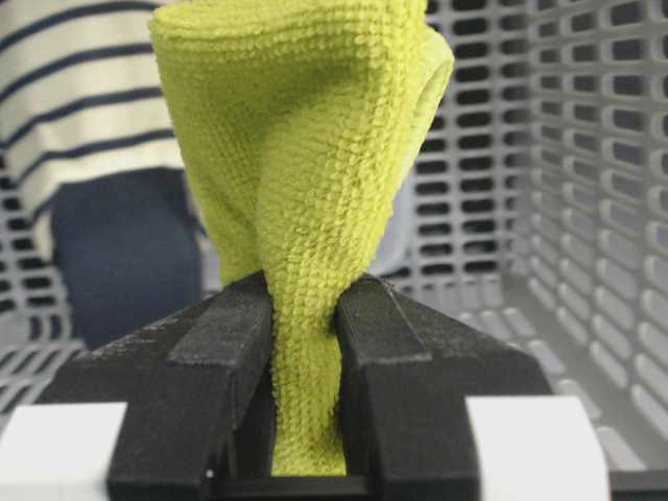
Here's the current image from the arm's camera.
Tell me if the point at (568, 251) is beyond 30 centimeters from the camera. (yes/no) Yes.
Can the camera see the shopping basket right now? (yes/no) Yes.
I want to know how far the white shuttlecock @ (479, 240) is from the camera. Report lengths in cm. Not in this picture.
How far away from the viewer does the point at (65, 141) sit in cm? 28.5 centimeters.
